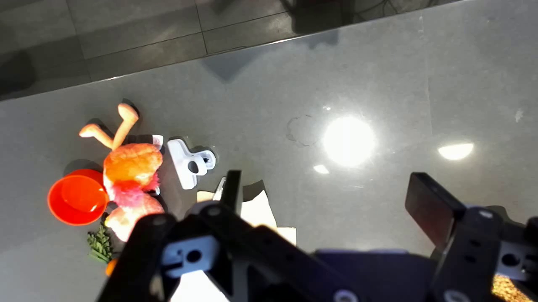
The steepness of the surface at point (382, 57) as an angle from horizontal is 0°.
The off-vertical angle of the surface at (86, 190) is 76°.
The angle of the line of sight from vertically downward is 16°.
